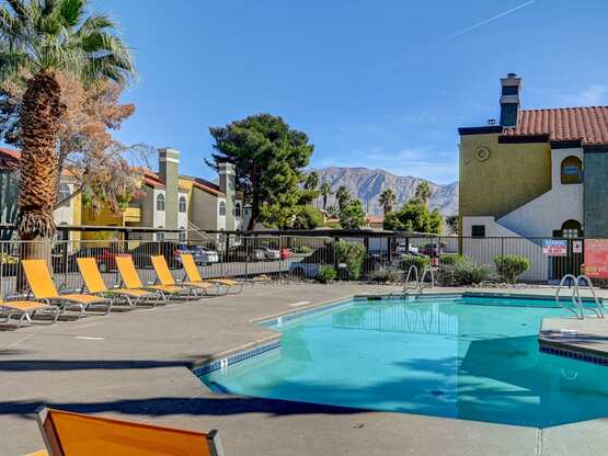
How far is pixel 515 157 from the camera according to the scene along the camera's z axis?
1018 inches

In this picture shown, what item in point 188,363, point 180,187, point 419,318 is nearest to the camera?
point 188,363

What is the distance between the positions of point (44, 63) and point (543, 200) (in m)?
19.7

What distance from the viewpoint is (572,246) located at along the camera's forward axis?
21687 mm

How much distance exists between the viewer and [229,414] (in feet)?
17.1

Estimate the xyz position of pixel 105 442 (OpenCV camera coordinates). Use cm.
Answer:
(-76, 82, 221)

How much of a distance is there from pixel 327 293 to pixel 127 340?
905 centimetres

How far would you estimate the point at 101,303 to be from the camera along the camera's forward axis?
1340cm

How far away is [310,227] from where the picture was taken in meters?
59.2

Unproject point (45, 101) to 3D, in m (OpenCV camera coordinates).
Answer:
(-6.66, -3.26, 14.95)

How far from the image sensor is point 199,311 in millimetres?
12212

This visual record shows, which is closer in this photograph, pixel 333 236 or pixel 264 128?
pixel 333 236

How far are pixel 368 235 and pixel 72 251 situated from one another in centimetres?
1101

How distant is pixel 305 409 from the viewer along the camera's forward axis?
5.42m

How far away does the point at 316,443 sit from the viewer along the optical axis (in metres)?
4.52

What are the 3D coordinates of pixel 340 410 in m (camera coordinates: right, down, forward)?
(0.34, 1.74, 5.44)

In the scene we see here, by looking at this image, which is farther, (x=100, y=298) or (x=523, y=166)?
(x=523, y=166)

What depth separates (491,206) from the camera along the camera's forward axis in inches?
1041

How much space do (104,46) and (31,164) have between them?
3.76 metres

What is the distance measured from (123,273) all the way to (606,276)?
651 inches

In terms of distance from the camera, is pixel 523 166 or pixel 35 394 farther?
pixel 523 166

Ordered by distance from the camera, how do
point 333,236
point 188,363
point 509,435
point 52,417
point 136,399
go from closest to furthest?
point 52,417 → point 509,435 → point 136,399 → point 188,363 → point 333,236

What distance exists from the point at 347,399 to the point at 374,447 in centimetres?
270
